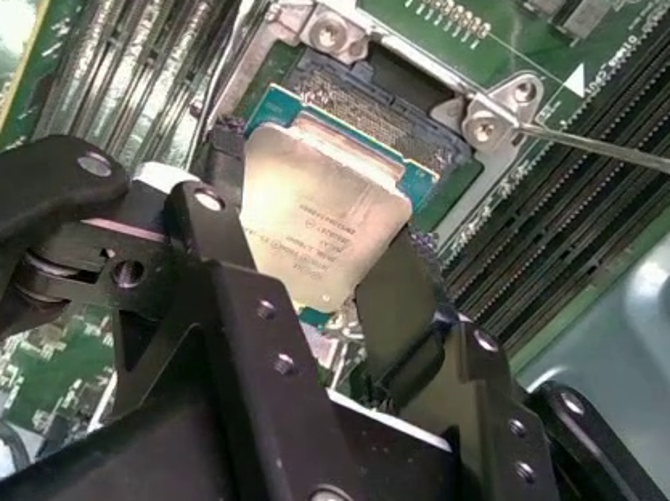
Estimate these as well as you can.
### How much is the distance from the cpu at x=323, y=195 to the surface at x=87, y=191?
2.5 in.

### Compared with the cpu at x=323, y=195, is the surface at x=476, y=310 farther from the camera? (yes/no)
Yes.

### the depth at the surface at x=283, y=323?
3.3 in.

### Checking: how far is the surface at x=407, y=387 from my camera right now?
4.9 in.

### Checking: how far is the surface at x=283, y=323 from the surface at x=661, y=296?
5.7 in.

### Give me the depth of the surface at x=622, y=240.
7.4 in.

